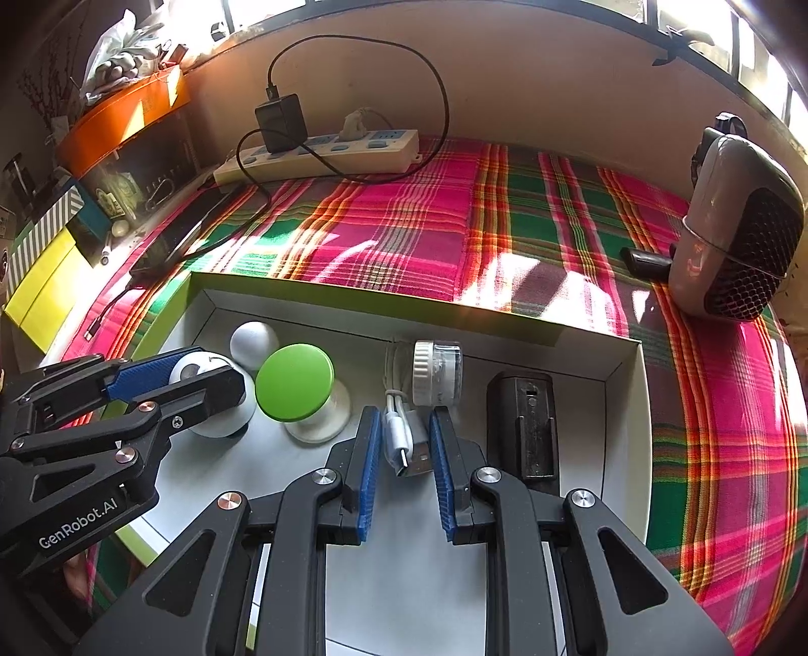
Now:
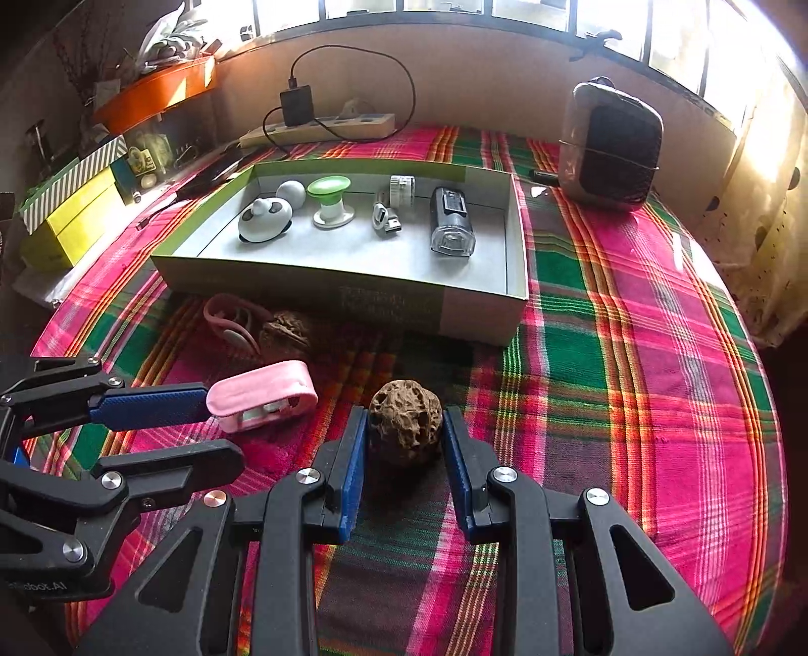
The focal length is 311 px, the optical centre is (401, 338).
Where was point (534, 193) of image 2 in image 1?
[637, 306]
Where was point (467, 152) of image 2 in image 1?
[528, 203]
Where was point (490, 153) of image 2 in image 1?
[561, 206]
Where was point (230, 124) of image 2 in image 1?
[213, 144]
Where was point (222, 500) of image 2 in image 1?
on the gripper
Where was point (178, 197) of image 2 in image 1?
[132, 281]
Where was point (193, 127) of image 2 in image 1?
[165, 156]
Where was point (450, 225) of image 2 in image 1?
hidden
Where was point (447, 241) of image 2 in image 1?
hidden
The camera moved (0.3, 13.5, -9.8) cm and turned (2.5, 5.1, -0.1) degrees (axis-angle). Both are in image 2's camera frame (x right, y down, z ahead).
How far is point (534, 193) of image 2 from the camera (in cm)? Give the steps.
Match in image 1: (637, 306)
Lens distortion: too large to triangulate
Estimated depth ≈ 26.9 cm
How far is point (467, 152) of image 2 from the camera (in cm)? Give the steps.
Match in image 1: (528, 203)
Lens distortion: too large to triangulate
Estimated depth ≈ 34.0 cm
